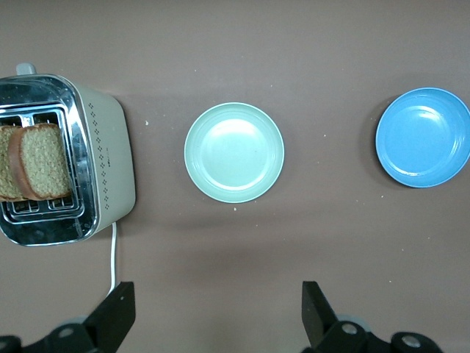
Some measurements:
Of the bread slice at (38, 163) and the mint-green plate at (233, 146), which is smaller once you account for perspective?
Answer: bread slice
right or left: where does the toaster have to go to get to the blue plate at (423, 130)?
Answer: right
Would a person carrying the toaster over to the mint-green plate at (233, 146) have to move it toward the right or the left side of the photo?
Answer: right
